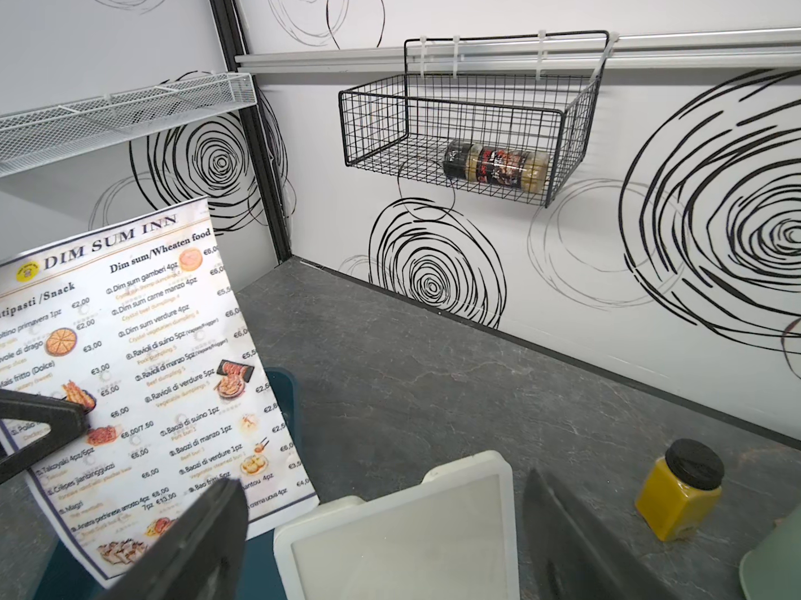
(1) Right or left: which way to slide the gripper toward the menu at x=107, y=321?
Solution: Left
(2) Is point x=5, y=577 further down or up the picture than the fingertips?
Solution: Down
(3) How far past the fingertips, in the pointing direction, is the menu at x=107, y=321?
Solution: 4.7 inches
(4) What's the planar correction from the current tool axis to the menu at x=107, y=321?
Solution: 6.3 inches to the left, 1.2 inches down
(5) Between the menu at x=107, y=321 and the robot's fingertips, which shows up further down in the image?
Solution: The robot's fingertips
